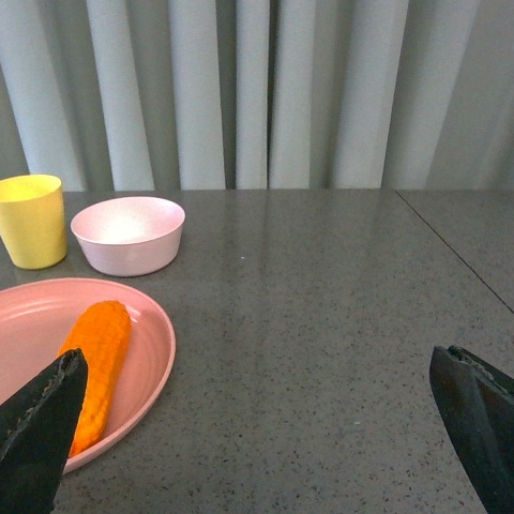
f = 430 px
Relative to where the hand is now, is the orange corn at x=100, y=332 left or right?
Left.
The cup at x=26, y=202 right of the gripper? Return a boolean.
False
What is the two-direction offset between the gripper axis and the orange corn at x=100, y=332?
88 mm to the left, then 126 mm down.
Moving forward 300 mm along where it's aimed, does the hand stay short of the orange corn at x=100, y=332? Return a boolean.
False
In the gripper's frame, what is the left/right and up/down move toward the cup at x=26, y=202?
185 mm to the left, then 84 mm down.
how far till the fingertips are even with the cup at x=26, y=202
Around 302 mm.
